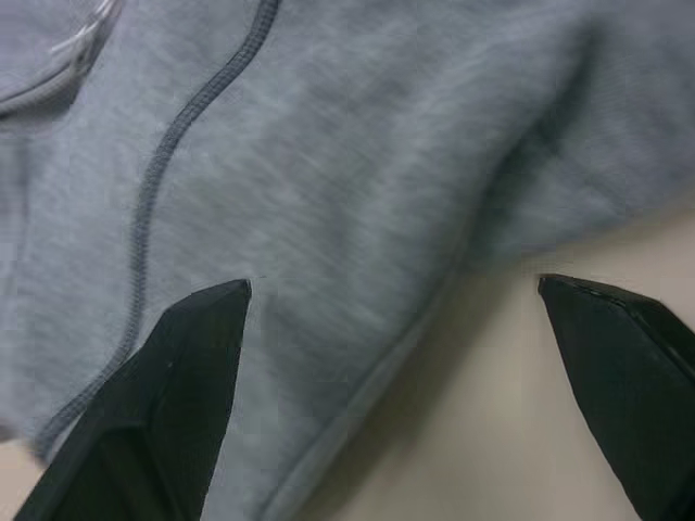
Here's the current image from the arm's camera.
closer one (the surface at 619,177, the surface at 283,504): surface at 619,177
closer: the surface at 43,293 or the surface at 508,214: surface at 508,214
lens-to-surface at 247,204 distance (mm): 108
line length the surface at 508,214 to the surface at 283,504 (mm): 91
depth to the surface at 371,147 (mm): 95
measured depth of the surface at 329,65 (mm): 98
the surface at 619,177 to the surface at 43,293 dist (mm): 170
